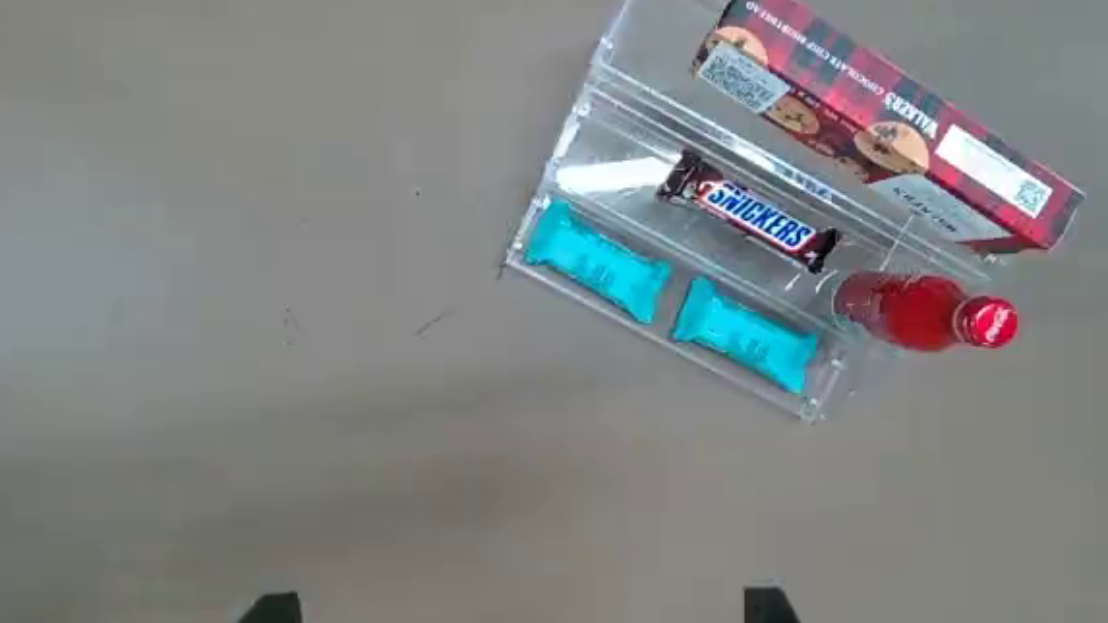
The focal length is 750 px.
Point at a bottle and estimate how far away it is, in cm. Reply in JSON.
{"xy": [913, 312], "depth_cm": 48.0}
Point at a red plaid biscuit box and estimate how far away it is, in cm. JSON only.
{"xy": [772, 55], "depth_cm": 42.6}
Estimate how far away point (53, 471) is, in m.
0.675
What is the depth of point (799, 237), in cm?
57.2
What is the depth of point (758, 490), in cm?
69.5
